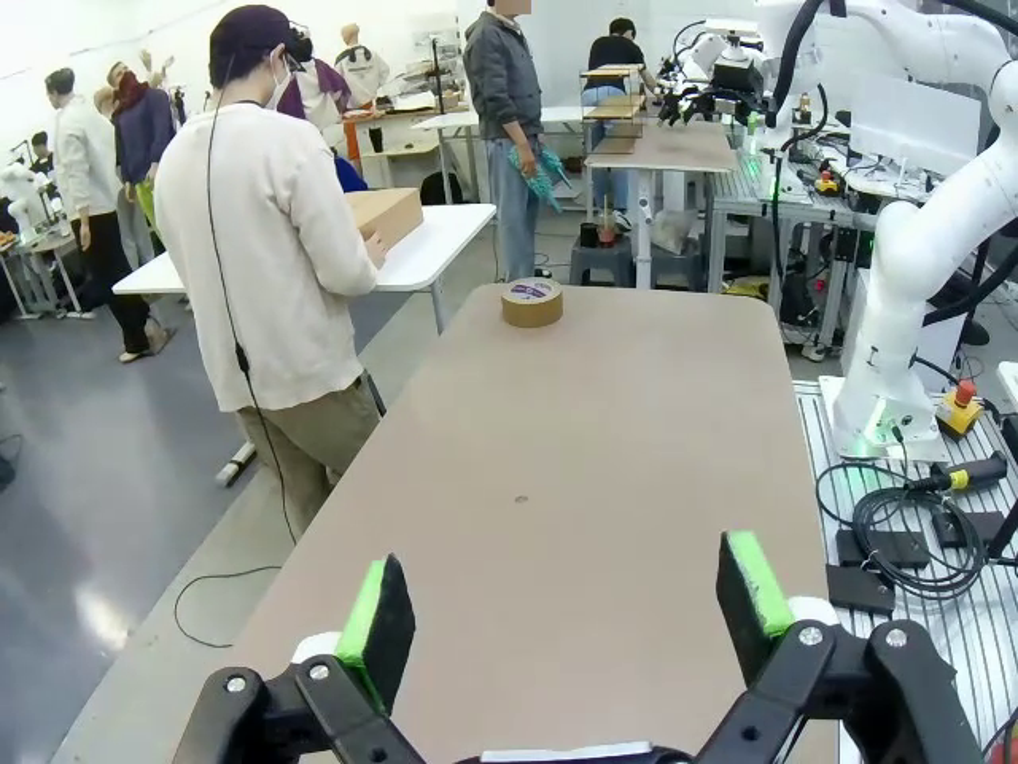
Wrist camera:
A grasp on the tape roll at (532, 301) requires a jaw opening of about 104 mm.
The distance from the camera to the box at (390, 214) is 1410 mm.
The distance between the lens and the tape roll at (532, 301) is 988 mm.
